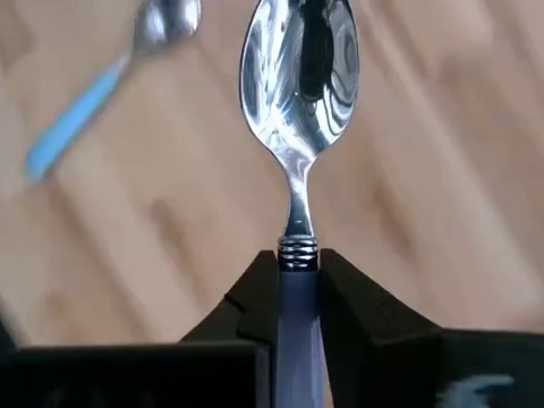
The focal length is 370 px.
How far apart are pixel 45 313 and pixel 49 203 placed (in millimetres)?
81

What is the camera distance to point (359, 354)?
67 mm

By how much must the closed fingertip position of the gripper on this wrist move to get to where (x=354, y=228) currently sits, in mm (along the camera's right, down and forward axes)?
(42, -5, 111)

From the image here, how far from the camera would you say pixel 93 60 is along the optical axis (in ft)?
0.757

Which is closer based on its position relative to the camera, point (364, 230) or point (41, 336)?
point (364, 230)

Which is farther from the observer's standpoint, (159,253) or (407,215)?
(159,253)

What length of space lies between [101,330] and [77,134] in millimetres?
136

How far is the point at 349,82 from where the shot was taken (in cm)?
9.9

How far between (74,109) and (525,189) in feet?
0.903

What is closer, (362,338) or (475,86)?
(362,338)

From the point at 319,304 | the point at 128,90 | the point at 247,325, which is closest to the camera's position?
the point at 247,325

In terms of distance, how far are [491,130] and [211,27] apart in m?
0.170

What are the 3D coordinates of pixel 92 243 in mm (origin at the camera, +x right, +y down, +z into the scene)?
(-123, 27, 246)

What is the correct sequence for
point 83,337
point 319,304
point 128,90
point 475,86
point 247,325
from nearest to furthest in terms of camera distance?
point 247,325 < point 319,304 < point 475,86 < point 128,90 < point 83,337

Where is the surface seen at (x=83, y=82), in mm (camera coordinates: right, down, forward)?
(-123, -79, 234)

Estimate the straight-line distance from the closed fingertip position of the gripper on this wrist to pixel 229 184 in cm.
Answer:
12.7

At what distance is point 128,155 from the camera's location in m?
0.235

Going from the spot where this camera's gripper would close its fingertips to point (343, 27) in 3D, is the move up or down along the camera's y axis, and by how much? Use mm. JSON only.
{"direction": "up", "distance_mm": 65}

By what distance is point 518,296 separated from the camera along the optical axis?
0.693 ft

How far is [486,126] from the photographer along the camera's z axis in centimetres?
20.4

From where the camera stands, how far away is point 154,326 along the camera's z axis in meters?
0.246

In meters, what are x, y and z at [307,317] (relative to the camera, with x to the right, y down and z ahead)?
(0.009, 0.028, 0.091)

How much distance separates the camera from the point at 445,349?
0.042 metres

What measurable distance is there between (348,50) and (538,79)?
0.159m

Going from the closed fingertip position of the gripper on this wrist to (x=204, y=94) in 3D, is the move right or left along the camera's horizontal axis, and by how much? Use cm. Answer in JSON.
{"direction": "left", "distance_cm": 4.8}

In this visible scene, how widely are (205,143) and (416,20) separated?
5.41 inches

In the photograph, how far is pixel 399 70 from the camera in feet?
0.678
